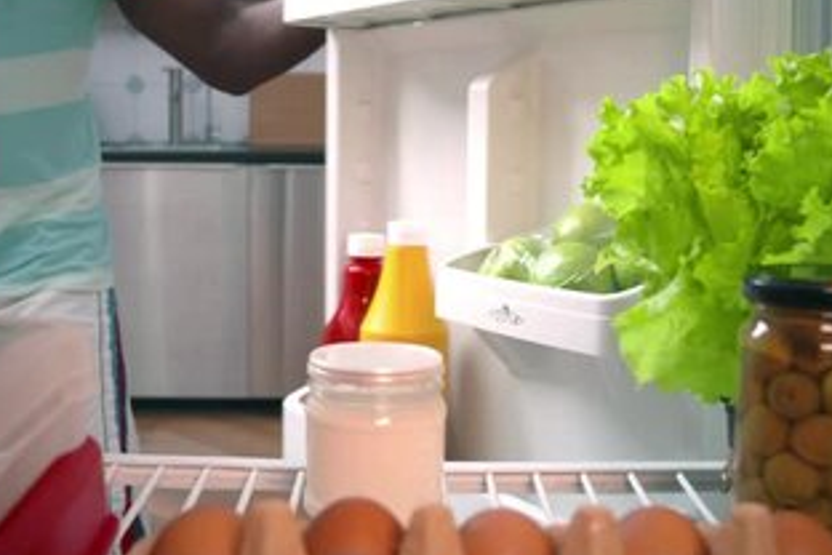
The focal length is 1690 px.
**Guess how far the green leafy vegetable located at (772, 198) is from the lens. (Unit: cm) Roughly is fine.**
86 centimetres

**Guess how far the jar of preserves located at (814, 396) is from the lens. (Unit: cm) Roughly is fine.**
78 centimetres

